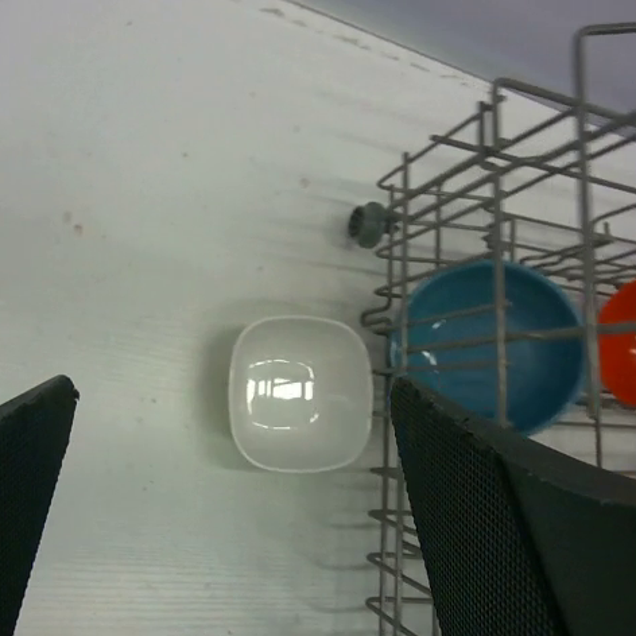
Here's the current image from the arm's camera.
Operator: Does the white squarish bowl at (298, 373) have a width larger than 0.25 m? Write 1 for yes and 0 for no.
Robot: 0
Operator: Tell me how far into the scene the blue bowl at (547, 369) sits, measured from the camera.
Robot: 0.331 m
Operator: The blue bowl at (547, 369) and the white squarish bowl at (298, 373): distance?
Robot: 0.166 m
